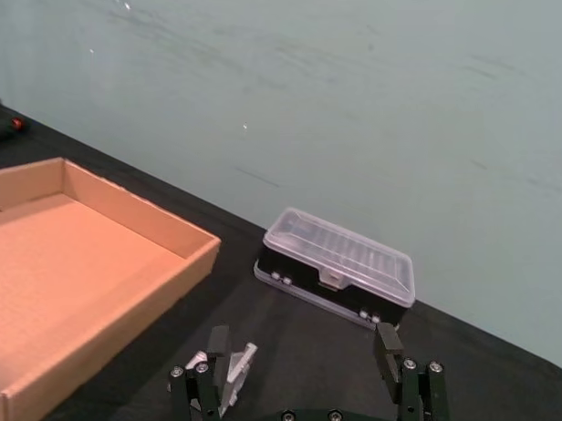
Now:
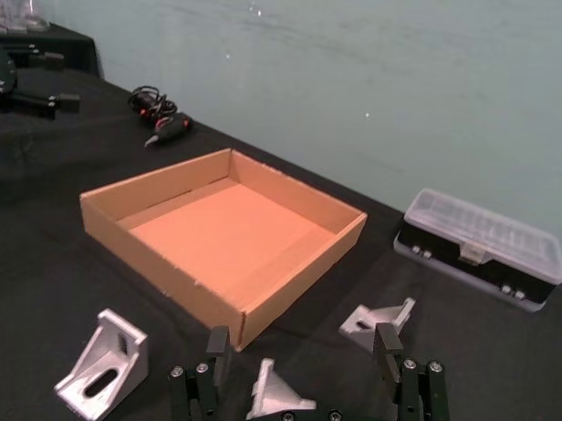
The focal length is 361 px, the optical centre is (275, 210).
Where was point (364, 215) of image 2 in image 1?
[216, 240]
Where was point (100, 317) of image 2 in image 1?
out of view
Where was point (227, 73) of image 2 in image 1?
[92, 70]
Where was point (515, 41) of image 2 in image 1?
[377, 65]
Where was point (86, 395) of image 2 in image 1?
out of view
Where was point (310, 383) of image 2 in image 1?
out of view
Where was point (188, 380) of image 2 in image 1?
on the gripper
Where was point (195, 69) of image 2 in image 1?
[53, 62]
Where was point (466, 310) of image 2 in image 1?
[324, 341]
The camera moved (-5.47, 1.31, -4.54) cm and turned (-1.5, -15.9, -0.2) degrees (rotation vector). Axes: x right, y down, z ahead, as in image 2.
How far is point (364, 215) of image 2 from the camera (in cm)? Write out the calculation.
Same point in image 1: (216, 240)
Lens distortion: small
Corrected for the turn = (216, 240) rotated by (1.5, 15.9, 0.2) degrees = (317, 230)
Disparity in x = 317 - 364 = -47 px
Pixels from centre = 317 - 275 = 42 px
Depth = (focal length * move right - pixels from centre * move ahead) / disparity = (361 * (-5.47) - 42 * (-4.54)) / (-47) = (-1974.67 - (-190.68)) / (-47) = -1783.99 / (-47) = 38.0 cm
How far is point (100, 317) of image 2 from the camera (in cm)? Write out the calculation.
Same point in image 1: out of view, so can't triangulate
Depth ≈ 21.4 cm
